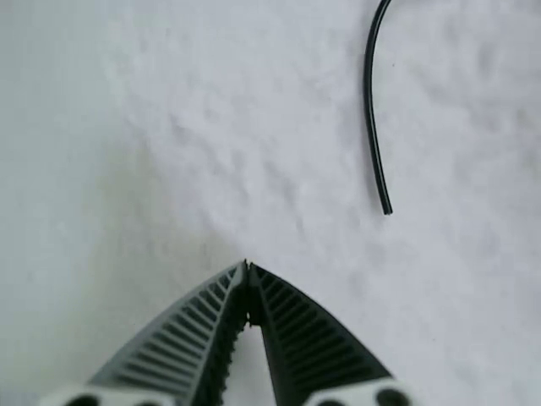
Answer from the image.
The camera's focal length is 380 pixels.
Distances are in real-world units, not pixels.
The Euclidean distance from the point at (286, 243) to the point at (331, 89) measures 2 in.
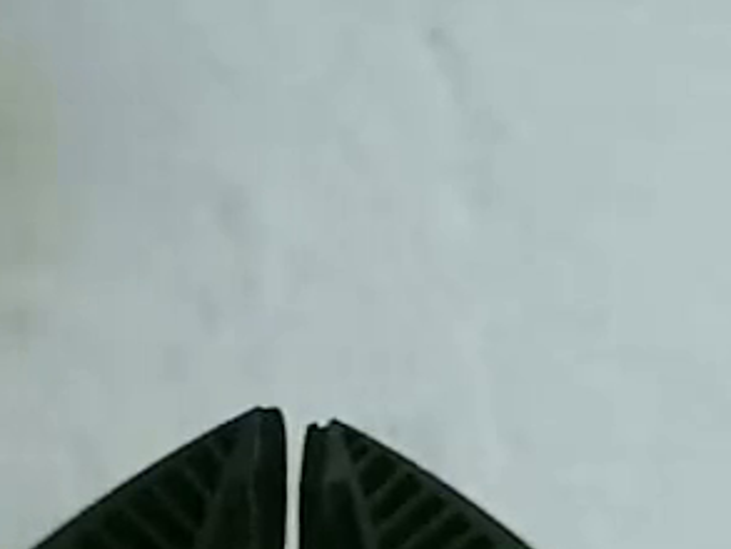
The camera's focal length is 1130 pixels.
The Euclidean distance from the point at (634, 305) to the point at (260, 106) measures 3 in.
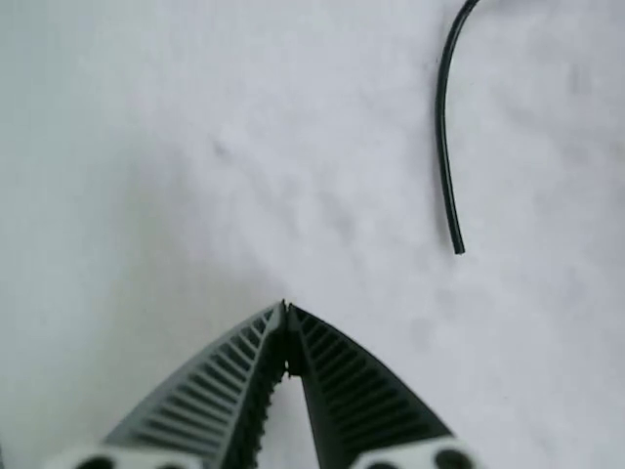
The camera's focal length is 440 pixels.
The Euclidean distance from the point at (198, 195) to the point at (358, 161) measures 2 in.
